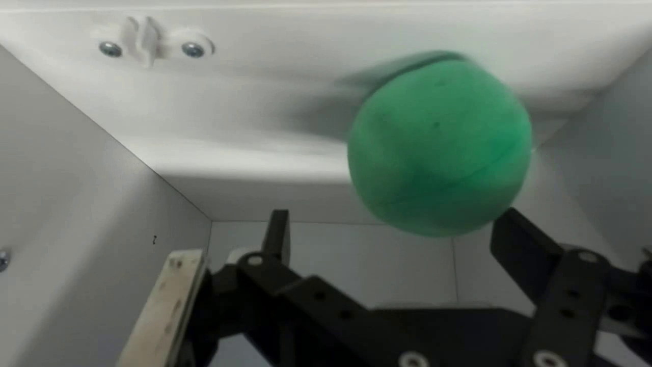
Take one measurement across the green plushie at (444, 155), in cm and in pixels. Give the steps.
True span ≈ 6.7 cm
Endpoints: (383, 85), (497, 216)
Span in pixels = √((497 - 383)² + (216 - 85)²) = 174 px
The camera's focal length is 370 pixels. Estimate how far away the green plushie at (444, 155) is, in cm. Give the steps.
Distance = focal length · true span / span in pixels = 370 · 6.7 / 174 = 14.2 cm
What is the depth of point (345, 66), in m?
0.147
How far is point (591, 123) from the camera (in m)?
0.162
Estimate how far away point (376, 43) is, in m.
0.134
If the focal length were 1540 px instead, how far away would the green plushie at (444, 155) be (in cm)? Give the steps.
Distance = focal length · true span / span in pixels = 1540 · 6.7 / 174 = 59.3 cm
